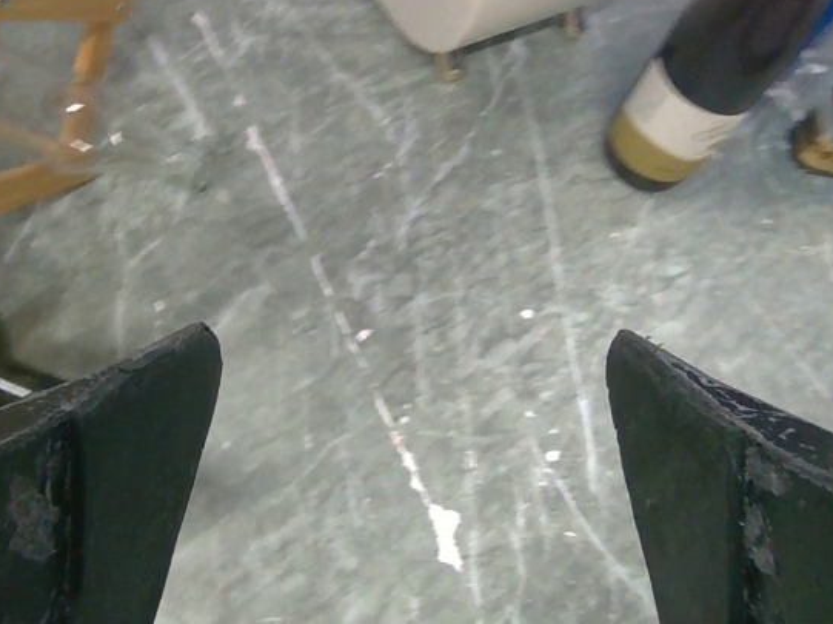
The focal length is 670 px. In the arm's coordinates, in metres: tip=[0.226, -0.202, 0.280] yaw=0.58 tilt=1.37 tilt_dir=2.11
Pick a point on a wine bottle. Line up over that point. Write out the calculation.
Wine bottle: at (741, 30)
Where the gripper would land: (335, 498)
Offset right in the picture ≈ 0.202 m
Offset up in the picture ≈ 0.241 m
Picture right, in the arm's axes = (cos(yaw), sin(yaw)) = (cos(0.58), sin(0.58)) = (0.836, 0.548)
Picture up, in the arm's axes = (-sin(yaw), cos(yaw)) = (-0.548, 0.836)
Move = offset right × picture right + offset up × picture up = 0.202 × (0.836, 0.548) + 0.241 × (-0.548, 0.836) = (0.037, 0.312) m
Target = tip + move = (0.226, -0.202) + (0.037, 0.312) = (0.263, 0.110) m
Distance to move = √(0.037² + 0.312²) = 0.314 m
Lined up before moving (within 0.02 m)? 0.314 ≥ 0.02, so no
